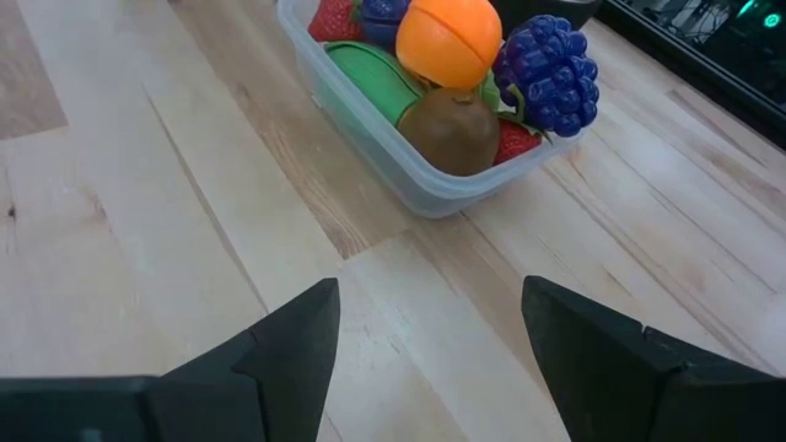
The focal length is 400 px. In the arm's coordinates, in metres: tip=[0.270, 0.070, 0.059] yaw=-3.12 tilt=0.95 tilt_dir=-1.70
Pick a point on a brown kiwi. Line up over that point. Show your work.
Brown kiwi: pixel (448, 129)
Spot straight below the gripper: (377, 366)
Offset right in the picture ≈ 0.020 m
Offset up in the picture ≈ 0.094 m
Picture right, in the arm's axes = (cos(yaw), sin(yaw)) = (cos(-3.12), sin(-3.12)) = (-1.000, -0.022)
Picture up, in the arm's axes = (-sin(yaw), cos(yaw)) = (0.022, -1.000)
Move = offset right × picture right + offset up × picture up = 0.020 × (-1.000, -0.022) + 0.094 × (0.022, -1.000) = (-0.018, -0.094) m
Goal = tip + move = (0.270, 0.070) + (-0.018, -0.094) = (0.252, -0.024) m
Length of the move = √((-0.018)² + (-0.094)²) = 0.096 m
Lined up before the move (within 0.02 m)? 0.096 ≥ 0.02, so no
